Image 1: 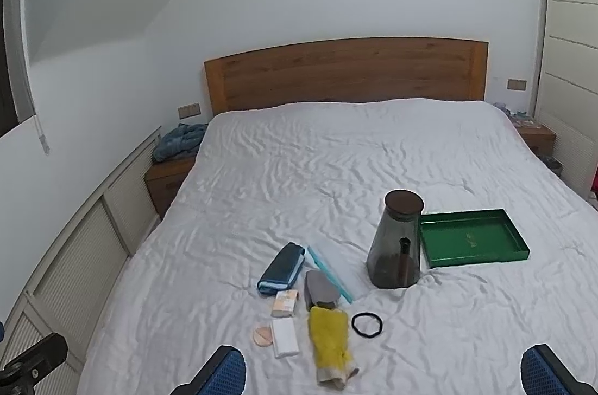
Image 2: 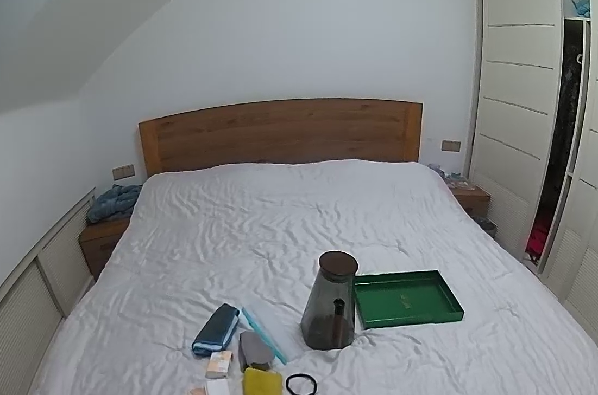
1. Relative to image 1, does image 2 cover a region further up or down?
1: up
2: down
1
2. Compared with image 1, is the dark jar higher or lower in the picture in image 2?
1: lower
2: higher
1
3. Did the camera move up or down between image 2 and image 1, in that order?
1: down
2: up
1
